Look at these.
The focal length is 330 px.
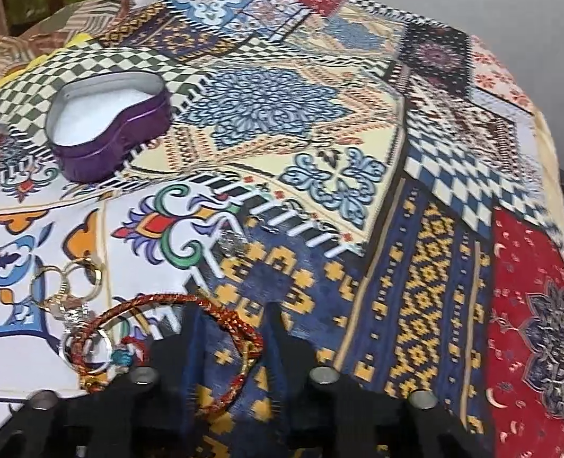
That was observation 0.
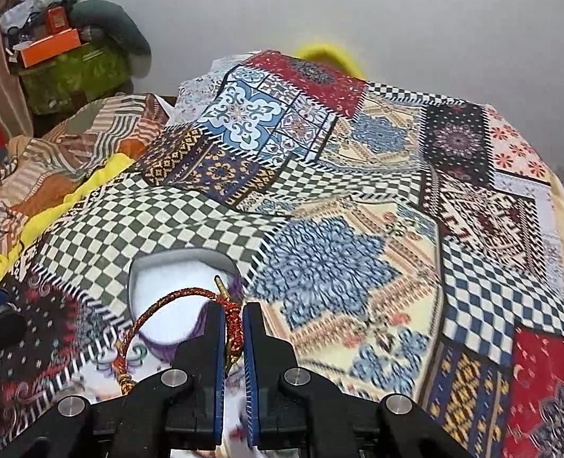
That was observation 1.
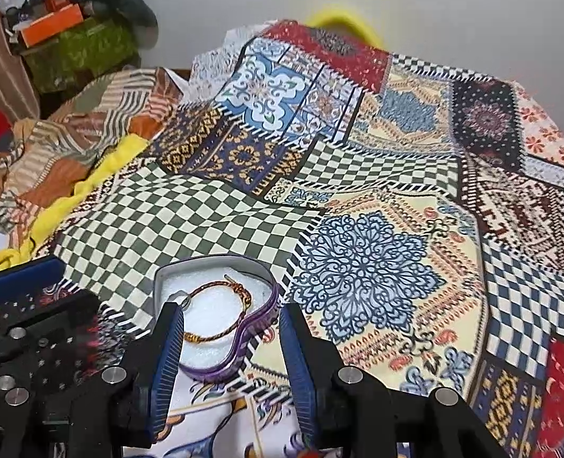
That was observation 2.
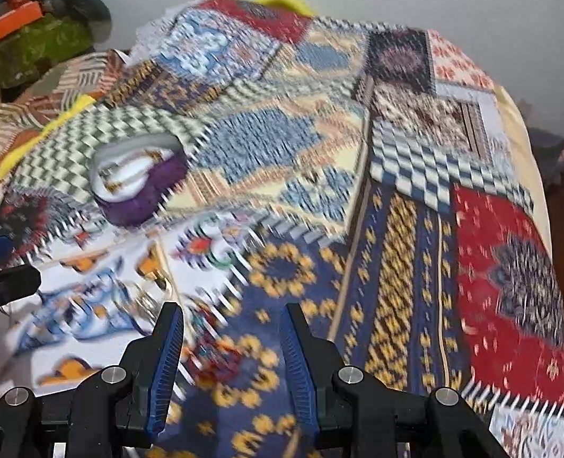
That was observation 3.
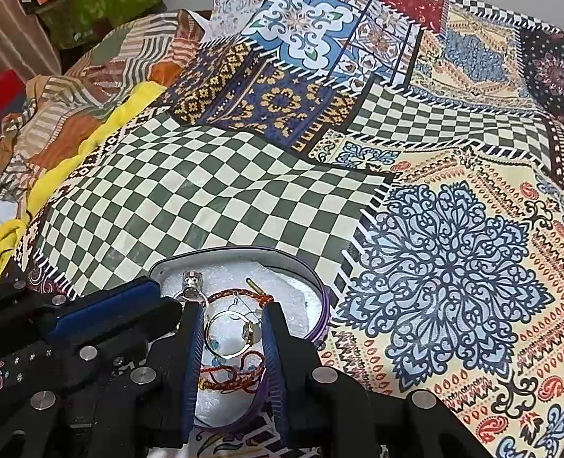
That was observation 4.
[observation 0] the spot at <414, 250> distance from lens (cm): 17.4
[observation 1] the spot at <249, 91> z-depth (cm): 54.1
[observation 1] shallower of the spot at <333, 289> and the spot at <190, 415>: spot at <190, 415>
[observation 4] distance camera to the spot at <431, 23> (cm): 39.3
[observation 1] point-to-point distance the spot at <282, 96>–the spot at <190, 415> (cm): 56.7
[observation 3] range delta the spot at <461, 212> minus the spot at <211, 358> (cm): 10.9
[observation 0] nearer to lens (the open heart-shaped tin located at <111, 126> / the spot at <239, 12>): open heart-shaped tin located at <111, 126>
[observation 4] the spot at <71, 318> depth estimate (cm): 11.1
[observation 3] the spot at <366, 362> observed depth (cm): 16.4
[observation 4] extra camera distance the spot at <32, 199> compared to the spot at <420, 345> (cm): 15.7
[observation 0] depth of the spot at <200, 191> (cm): 15.5
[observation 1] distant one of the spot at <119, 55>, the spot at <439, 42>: spot at <119, 55>
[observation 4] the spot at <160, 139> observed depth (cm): 28.2
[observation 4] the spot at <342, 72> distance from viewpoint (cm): 33.7
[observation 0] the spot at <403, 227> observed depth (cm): 17.9
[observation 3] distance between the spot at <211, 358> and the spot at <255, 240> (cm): 8.5
